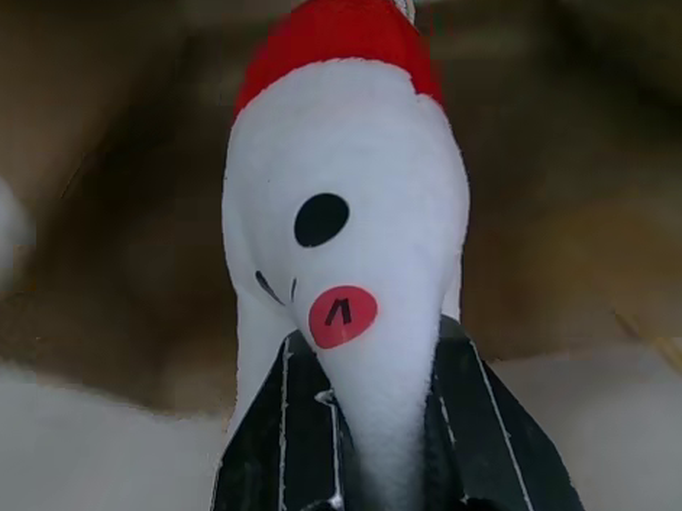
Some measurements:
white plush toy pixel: column 343, row 252
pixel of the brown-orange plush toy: No brown-orange plush toy in this image.
